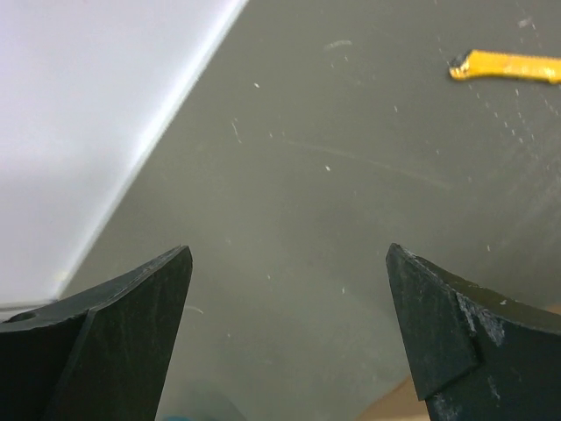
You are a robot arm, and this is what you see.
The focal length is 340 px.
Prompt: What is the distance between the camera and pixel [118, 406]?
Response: 8.9 centimetres, roughly.

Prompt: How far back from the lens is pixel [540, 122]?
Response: Approximately 36.2 centimetres.

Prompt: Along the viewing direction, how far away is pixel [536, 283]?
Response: Depth: 34.3 centimetres.

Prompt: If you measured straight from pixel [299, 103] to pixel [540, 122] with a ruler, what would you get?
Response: Roughly 29.3 centimetres.

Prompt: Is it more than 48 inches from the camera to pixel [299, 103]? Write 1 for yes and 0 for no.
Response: 0

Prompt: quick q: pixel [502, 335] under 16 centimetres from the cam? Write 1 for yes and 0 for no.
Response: 1

